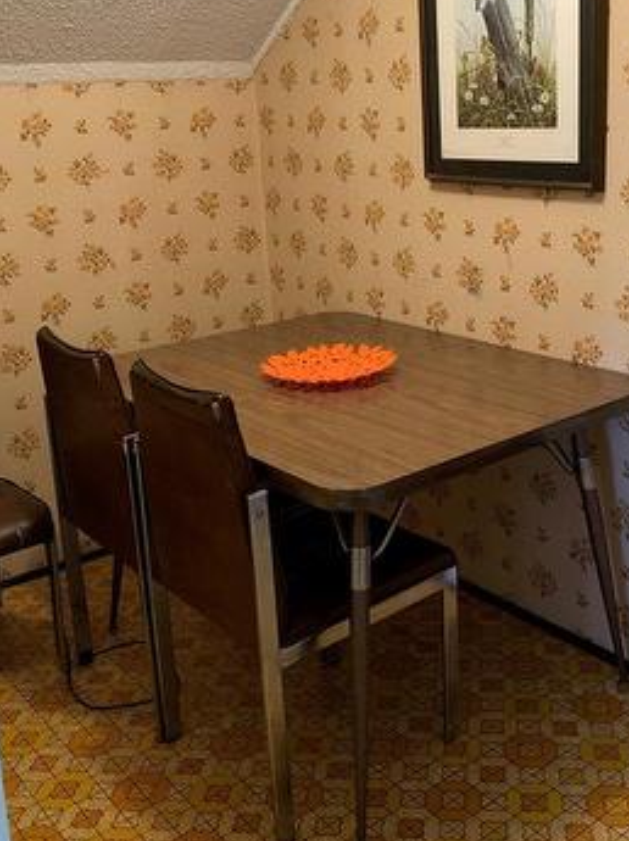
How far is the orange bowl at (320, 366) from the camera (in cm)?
225.2
